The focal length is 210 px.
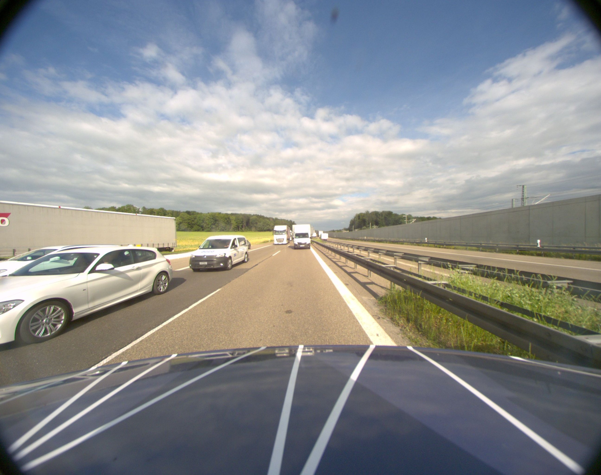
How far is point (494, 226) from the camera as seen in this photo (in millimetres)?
27493

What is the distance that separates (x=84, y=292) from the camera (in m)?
3.93

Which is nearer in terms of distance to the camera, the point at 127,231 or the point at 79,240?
the point at 79,240

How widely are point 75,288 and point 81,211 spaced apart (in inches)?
650

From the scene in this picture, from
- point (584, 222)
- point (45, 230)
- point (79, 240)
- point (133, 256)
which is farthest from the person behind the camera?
point (584, 222)

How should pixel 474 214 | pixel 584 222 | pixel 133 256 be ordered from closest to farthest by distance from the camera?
1. pixel 133 256
2. pixel 584 222
3. pixel 474 214

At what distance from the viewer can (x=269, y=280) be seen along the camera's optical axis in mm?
8136

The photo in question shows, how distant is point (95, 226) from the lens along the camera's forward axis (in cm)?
1589

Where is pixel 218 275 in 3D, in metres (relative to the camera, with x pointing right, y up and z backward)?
(-3.77, -1.63, -9.52)

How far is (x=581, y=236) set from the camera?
61.9ft

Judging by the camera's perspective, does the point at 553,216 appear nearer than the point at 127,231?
No

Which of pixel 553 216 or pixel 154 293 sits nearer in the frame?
pixel 154 293

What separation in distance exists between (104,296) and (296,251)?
1841cm

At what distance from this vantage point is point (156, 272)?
5.88 metres

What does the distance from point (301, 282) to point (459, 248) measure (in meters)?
28.0

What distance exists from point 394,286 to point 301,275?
495cm

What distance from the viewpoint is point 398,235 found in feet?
175

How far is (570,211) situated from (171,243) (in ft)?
128

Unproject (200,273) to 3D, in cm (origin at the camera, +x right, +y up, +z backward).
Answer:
(-500, -165, -1040)

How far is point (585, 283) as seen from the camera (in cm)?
729

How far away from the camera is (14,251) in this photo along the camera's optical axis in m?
12.1

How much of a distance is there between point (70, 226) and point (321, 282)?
59.5ft

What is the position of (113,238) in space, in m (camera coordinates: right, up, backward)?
(-15.17, 0.09, -17.04)
